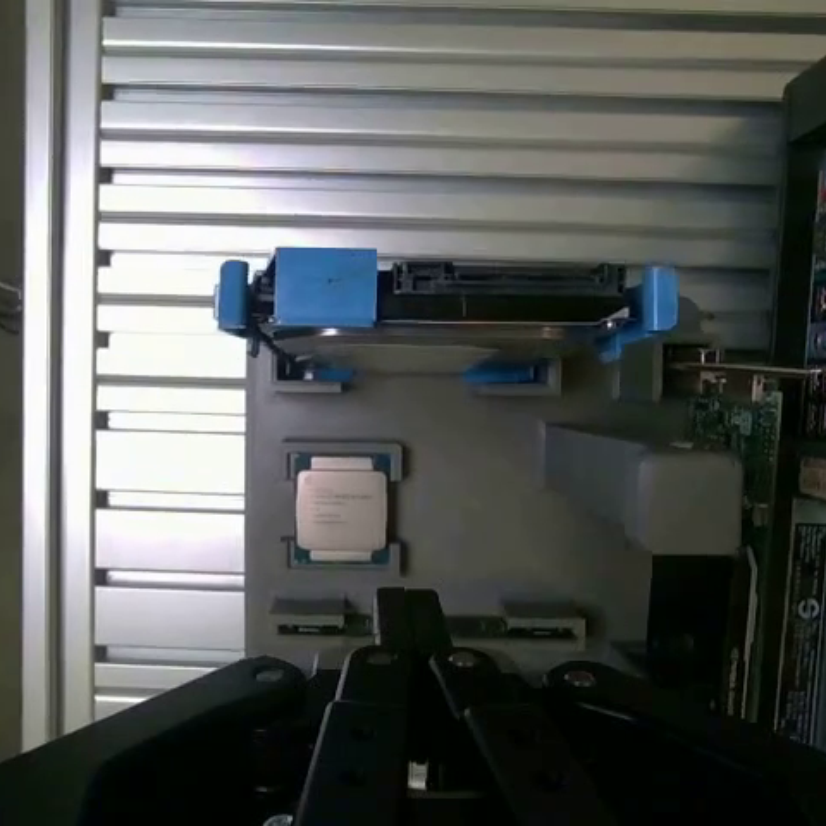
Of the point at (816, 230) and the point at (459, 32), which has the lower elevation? the point at (459, 32)
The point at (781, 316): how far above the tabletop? 1.9 cm
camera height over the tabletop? 33.3 cm
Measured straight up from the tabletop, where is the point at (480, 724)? 24.7 cm
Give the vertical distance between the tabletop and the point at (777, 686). 1.5 cm
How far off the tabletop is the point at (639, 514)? 13.9 cm
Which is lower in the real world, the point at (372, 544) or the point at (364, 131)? the point at (364, 131)
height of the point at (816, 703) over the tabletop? 1.6 cm
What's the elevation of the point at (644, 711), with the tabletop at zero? 23.7 cm
